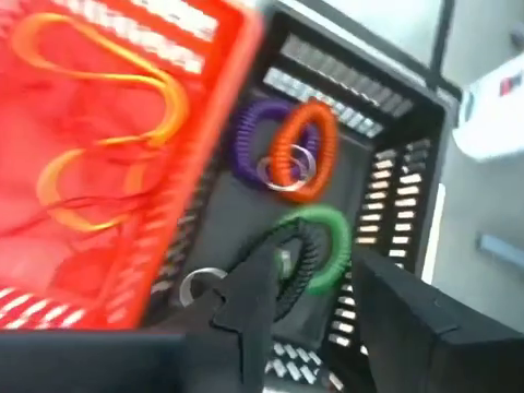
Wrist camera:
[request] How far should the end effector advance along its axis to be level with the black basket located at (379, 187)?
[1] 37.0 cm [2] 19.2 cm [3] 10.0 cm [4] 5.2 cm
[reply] [3]
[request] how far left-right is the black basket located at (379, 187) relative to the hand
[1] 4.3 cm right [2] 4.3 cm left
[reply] [1]
